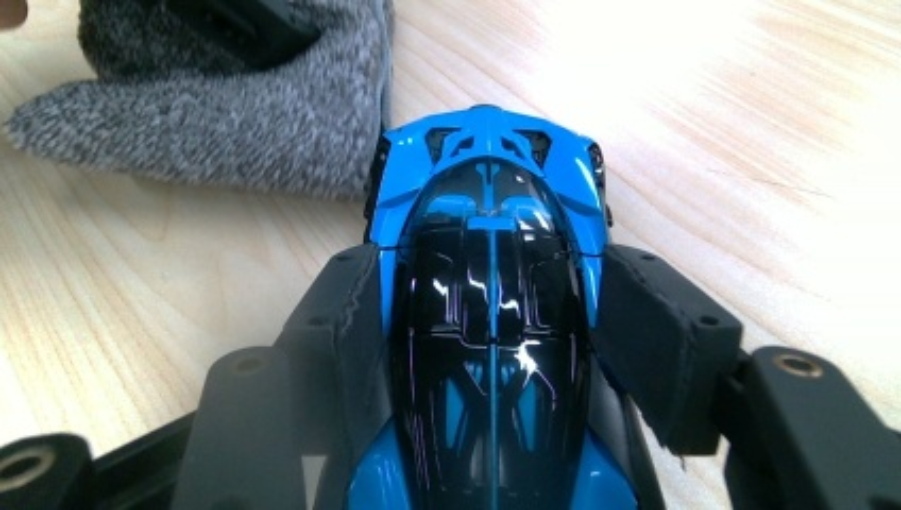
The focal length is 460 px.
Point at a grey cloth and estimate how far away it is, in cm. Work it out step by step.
Pixel: (211, 117)
Edges: (66, 84), (385, 100)
Size in pixels = sqrt((385 - 66)**2 + (100 - 84)**2) = 319 px
Actual size ~ 9.4 cm
Depth = focal length * actual size / size in pixels = 460 * 9.4 / 319 = 13.6 cm
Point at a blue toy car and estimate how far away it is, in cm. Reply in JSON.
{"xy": [489, 181], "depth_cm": 11.5}
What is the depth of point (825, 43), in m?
0.195
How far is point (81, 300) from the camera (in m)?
0.136
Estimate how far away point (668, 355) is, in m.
0.070
